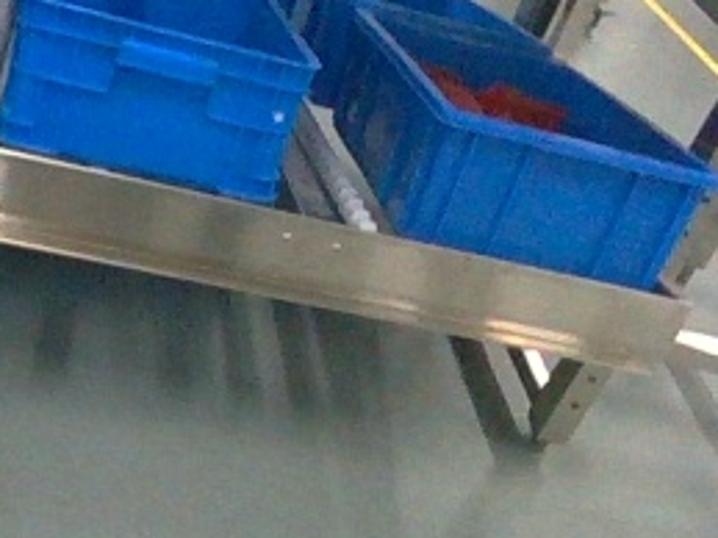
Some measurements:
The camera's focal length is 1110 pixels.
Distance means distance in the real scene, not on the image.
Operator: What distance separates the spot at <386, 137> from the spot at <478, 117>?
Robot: 19 centimeters
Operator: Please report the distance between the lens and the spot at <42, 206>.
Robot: 115 centimeters
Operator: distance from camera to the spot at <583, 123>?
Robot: 159 centimeters
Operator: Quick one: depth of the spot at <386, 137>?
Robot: 140 centimeters
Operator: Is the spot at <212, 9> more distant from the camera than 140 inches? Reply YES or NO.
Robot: NO
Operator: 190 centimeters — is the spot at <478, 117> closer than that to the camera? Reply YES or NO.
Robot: YES
